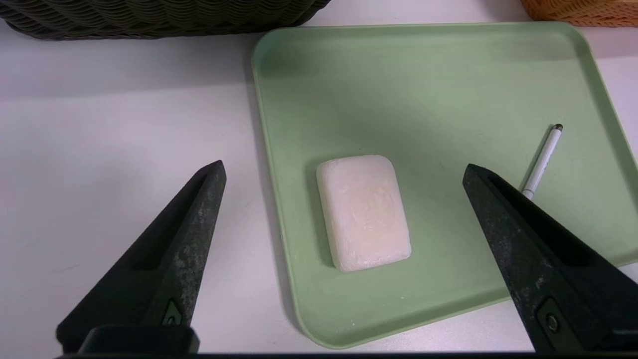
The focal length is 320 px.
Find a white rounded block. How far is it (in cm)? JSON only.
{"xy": [364, 212], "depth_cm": 24.3}
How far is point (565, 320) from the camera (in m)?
0.07
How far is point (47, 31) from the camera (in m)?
0.24
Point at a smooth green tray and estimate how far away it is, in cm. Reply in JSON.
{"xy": [448, 80], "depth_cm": 32.4}
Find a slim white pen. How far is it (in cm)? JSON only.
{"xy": [543, 162], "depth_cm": 31.4}
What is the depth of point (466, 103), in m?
0.32
